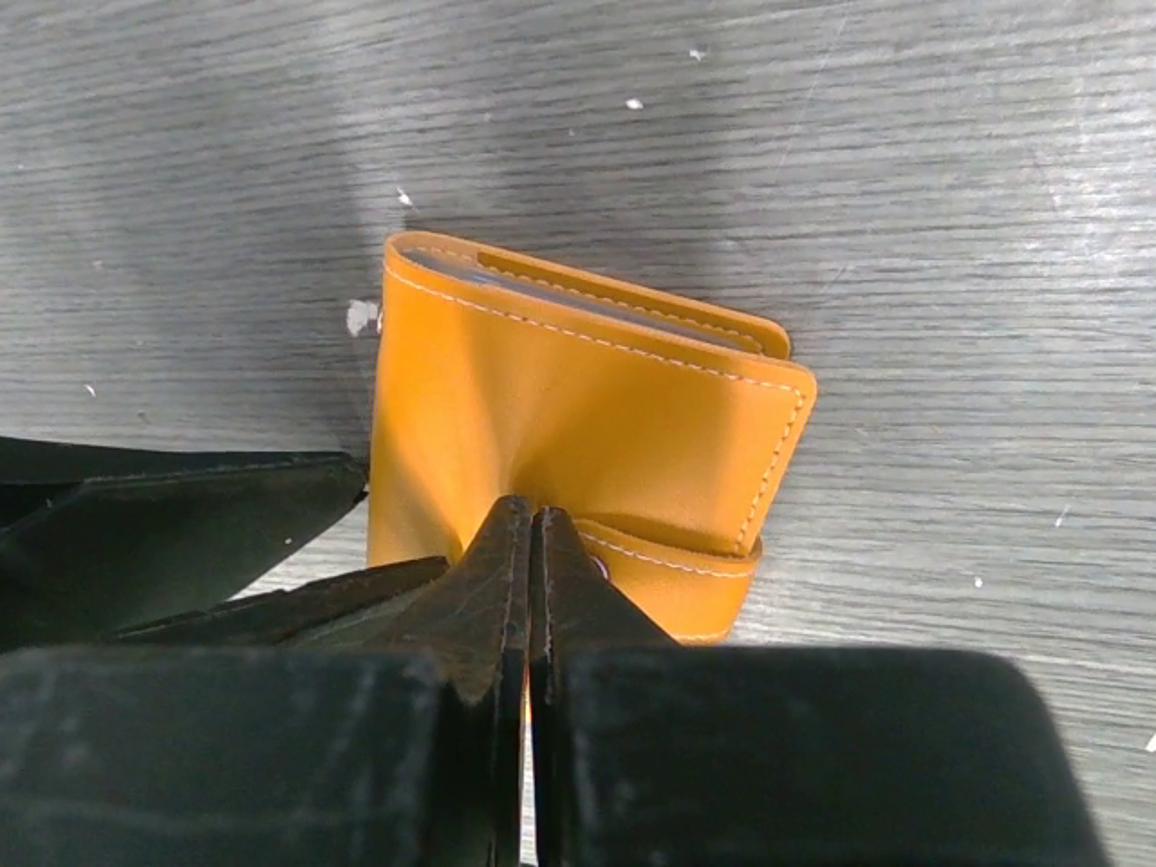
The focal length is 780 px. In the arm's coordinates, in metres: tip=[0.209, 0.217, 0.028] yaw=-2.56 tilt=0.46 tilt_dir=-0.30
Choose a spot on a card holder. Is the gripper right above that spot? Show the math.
Card holder: pixel (598, 396)
Going straight down, the gripper lands at: (561, 471)
Error right in the picture ≈ 0.011 m
Error up in the picture ≈ 0.028 m
Picture right, in the arm's axes = (cos(yaw), sin(yaw)) = (cos(-2.56), sin(-2.56)) = (-0.836, -0.549)
Picture up, in the arm's axes = (-sin(yaw), cos(yaw)) = (0.549, -0.836)
Move = error right × picture right + error up × picture up = 0.011 × (-0.836, -0.549) + 0.028 × (0.549, -0.836) = (0.006, -0.029) m
Goal = tip + move = (0.209, 0.217) + (0.006, -0.029) = (0.215, 0.188) m
Length of the move = √(0.006² + (-0.029)²) = 0.030 m
Lined up (within 0.02 m)? 0.030 ≥ 0.02, so no
